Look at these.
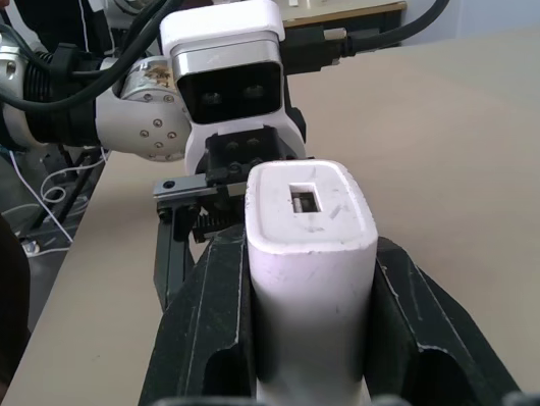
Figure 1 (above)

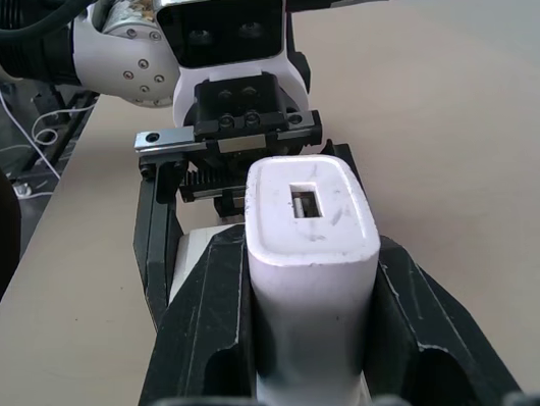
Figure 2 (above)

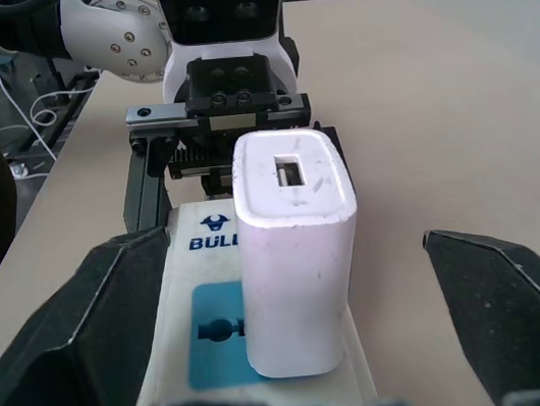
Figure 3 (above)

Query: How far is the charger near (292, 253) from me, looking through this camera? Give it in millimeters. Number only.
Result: 82
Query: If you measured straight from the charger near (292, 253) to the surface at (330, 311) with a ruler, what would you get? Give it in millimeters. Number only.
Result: 19
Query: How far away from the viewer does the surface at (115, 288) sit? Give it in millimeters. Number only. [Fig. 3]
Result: 68
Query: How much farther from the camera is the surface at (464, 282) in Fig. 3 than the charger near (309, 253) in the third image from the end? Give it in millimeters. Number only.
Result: 21
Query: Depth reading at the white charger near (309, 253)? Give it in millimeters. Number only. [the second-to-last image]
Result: 66
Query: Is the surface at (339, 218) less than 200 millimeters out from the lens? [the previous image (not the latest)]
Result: yep
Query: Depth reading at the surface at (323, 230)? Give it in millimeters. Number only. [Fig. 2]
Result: 71
